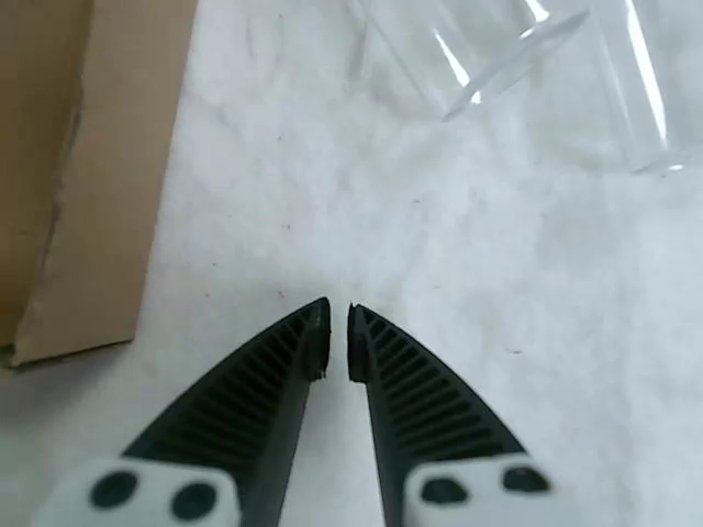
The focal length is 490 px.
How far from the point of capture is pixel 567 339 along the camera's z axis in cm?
18.1

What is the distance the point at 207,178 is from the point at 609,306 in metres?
0.15

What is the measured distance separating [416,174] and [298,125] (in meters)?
0.05

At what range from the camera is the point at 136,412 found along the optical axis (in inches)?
6.45

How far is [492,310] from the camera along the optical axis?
0.18 m

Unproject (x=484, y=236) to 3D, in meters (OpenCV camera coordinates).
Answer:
(0.046, -0.010, 0.183)

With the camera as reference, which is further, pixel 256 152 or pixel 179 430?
pixel 256 152

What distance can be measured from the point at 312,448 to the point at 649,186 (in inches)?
6.17

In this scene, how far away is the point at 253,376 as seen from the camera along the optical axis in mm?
106

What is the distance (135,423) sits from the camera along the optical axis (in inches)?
6.43

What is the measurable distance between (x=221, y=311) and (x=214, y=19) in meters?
0.10

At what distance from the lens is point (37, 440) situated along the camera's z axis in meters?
0.16

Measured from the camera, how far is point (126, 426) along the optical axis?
16.3cm

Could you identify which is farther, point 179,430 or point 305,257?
point 305,257

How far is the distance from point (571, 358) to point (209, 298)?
0.13m

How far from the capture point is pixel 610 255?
184 mm

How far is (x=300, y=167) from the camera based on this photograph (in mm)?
177

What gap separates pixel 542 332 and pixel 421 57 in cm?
11.0

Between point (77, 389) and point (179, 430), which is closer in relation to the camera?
point (179, 430)

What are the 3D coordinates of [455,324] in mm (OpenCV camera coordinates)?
(34, 22, 179)

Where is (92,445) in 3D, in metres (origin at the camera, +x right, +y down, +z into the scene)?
(-0.087, 0.059, 0.162)
